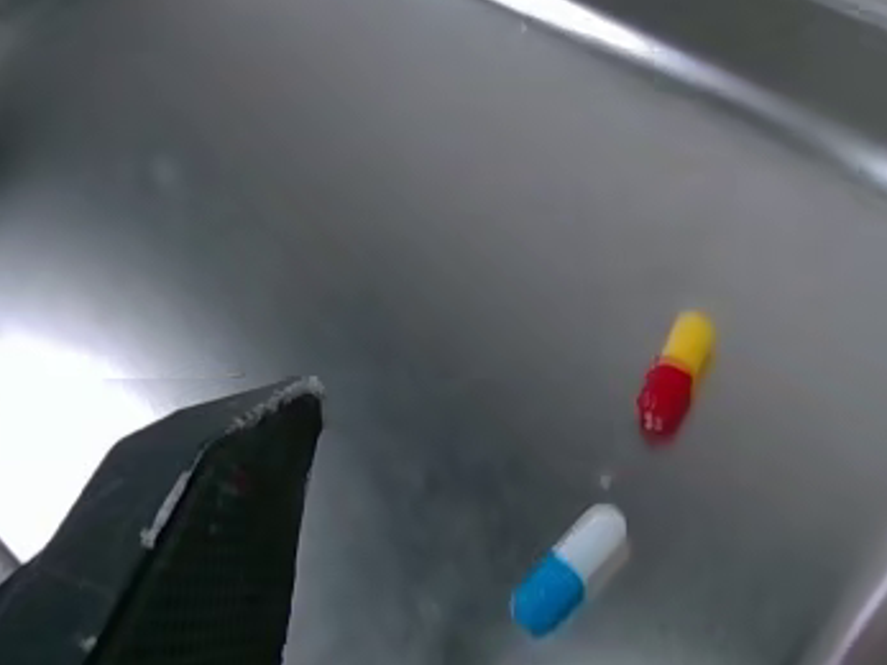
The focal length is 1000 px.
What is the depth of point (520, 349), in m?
0.178
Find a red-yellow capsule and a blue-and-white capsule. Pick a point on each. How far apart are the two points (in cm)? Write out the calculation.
Red-yellow capsule: pixel (678, 369), depth ≈ 16.8 cm
Blue-and-white capsule: pixel (591, 548), depth ≈ 15.3 cm
Difference across the image ≈ 3.1 cm
Depth difference = 16.8 - 15.3 = 1.5 cm
Distance = √(difference across the image² + depth difference²) = √(3.1² + 1.5²) = 3.4 cm
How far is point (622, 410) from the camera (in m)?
0.169
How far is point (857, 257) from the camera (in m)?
0.182
